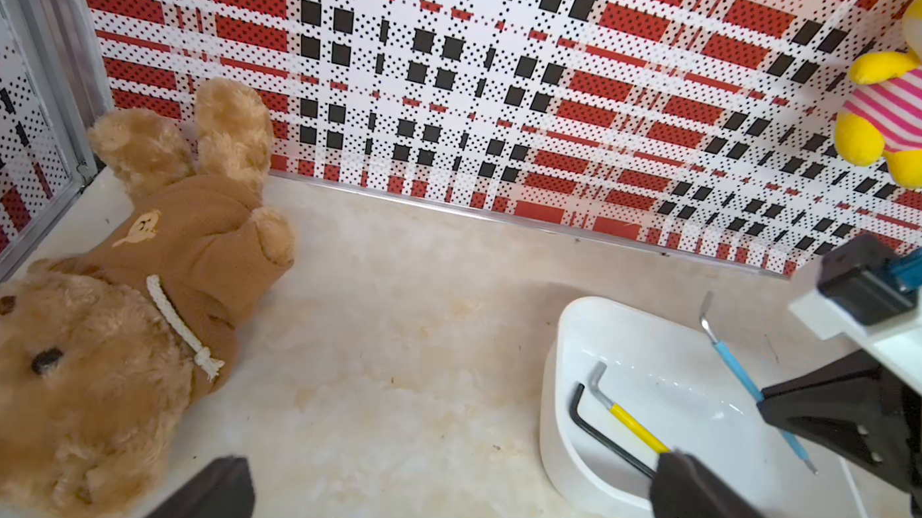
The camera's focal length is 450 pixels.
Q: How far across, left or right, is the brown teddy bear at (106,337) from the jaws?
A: About 195 millimetres to the left, I think.
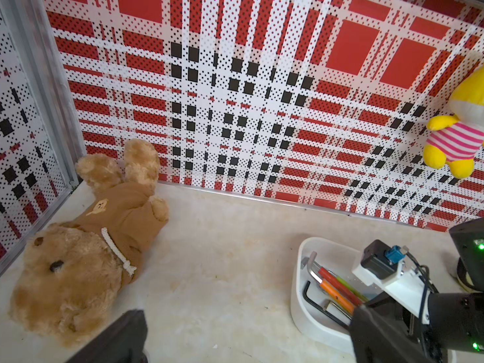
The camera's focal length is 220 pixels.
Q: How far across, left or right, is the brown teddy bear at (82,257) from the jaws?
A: About 204 millimetres to the left, I think.
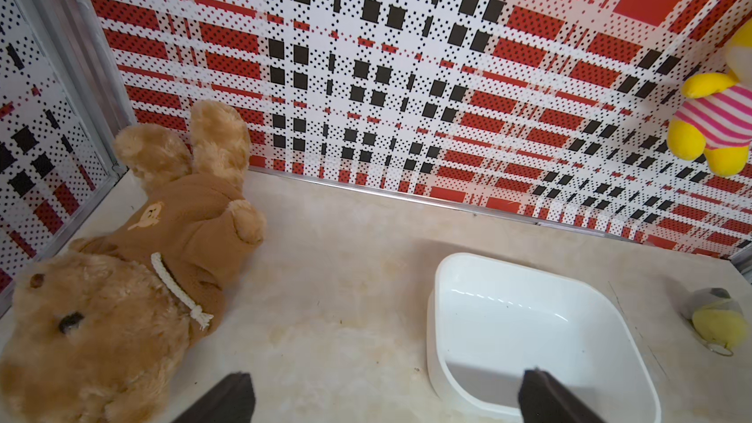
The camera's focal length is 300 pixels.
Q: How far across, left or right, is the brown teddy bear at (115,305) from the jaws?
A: About 199 millimetres to the left, I think.
